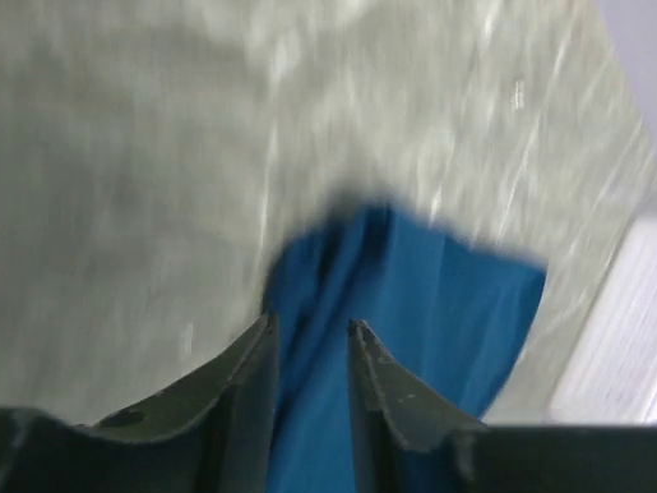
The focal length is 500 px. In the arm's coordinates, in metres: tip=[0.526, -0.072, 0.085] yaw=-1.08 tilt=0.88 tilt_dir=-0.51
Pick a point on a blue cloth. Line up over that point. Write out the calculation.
Blue cloth: pixel (452, 309)
Where the gripper would land: (193, 260)
Gap right in the image ≈ 0.174 m
Gap up in the image ≈ -0.087 m
Image right, in the arm's axes = (cos(yaw), sin(yaw)) = (cos(-1.08), sin(-1.08)) = (0.471, -0.882)
Image up, in the arm's axes = (-sin(yaw), cos(yaw)) = (0.882, 0.471)
Move = gap right · image right + gap up · image up = 0.174 · (0.471, -0.882) + (-0.087) · (0.882, 0.471) = (0.005, -0.194) m
Target = tip + move = (0.526, -0.072) + (0.005, -0.194) = (0.531, -0.266) m
Distance to move = √(0.005² + (-0.194)²) = 0.194 m
Already lined up (within 0.02 m)? 0.194 ≥ 0.02, so no
